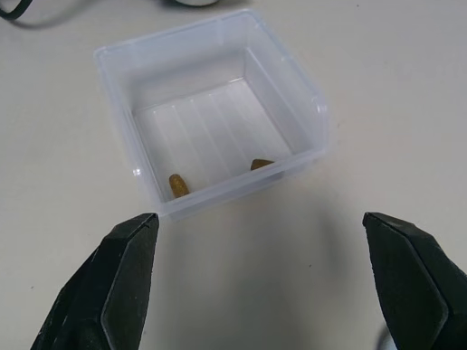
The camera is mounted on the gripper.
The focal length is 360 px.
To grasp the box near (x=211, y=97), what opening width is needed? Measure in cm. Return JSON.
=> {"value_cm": 11.6}
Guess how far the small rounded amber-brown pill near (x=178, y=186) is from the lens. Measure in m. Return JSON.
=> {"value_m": 0.204}
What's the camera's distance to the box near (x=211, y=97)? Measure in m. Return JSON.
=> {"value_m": 0.252}
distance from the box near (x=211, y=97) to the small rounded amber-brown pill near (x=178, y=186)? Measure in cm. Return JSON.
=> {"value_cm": 8.3}
